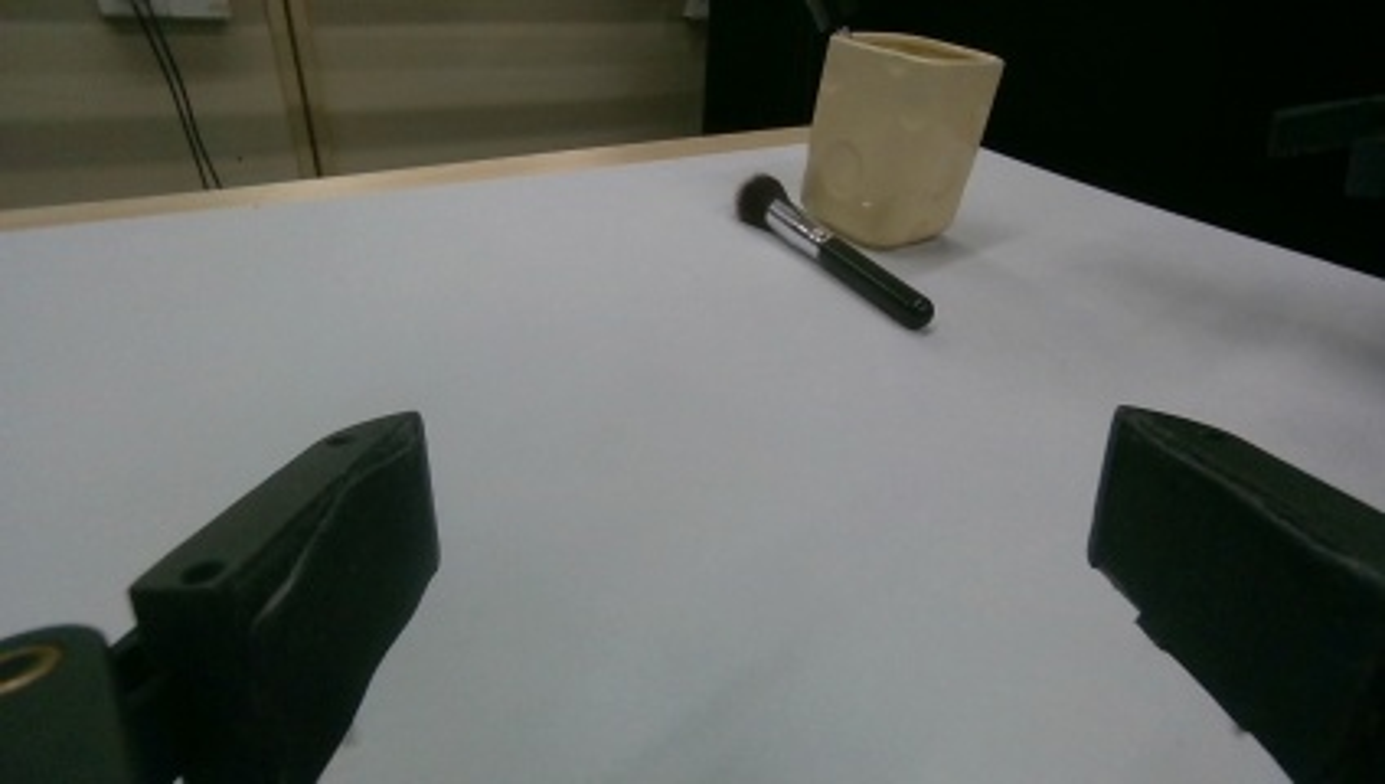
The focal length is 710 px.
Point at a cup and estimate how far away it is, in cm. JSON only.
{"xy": [906, 89], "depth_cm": 37.7}
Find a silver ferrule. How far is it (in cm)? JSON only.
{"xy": [792, 223], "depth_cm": 41.5}
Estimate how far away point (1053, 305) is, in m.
0.397
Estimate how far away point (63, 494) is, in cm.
20.8
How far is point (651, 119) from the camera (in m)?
1.857
